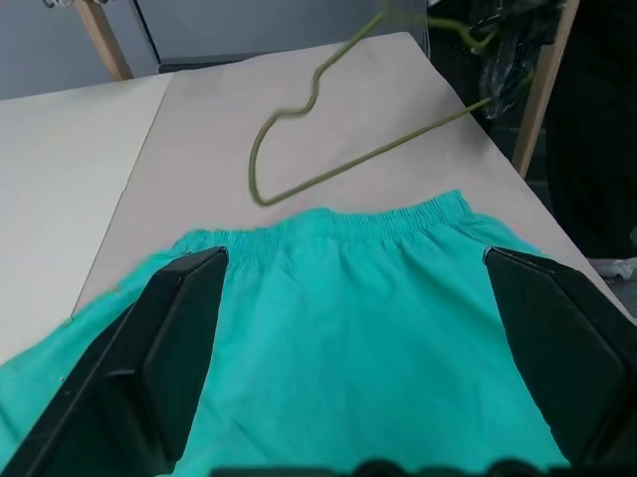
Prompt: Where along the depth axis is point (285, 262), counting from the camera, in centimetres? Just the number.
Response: 26.8

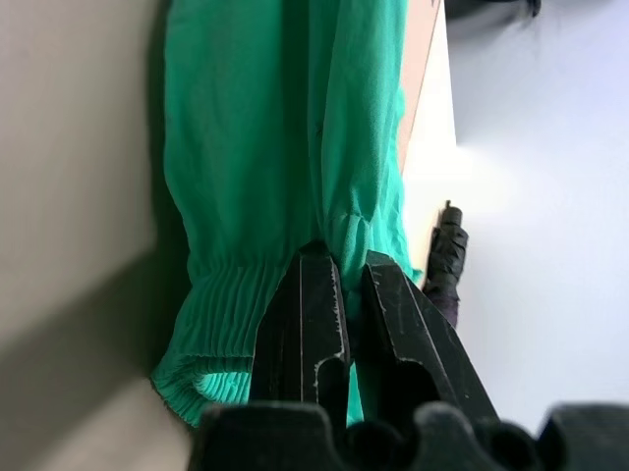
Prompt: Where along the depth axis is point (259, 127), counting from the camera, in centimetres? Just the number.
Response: 9.6

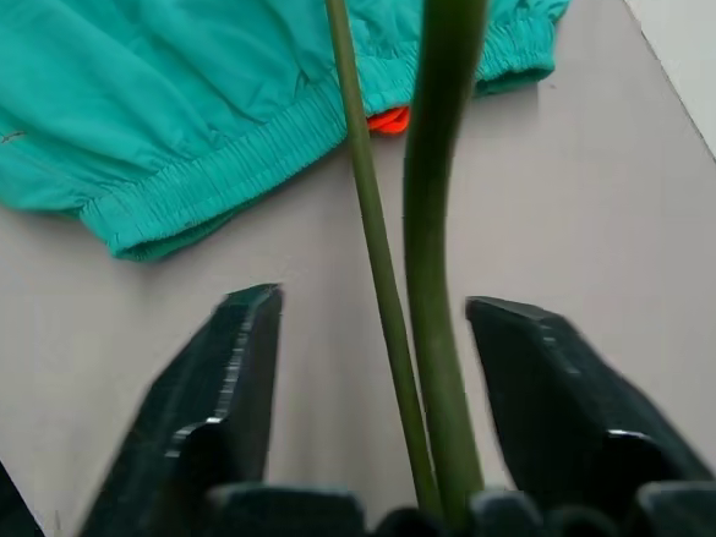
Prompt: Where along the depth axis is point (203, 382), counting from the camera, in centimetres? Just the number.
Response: 6.4

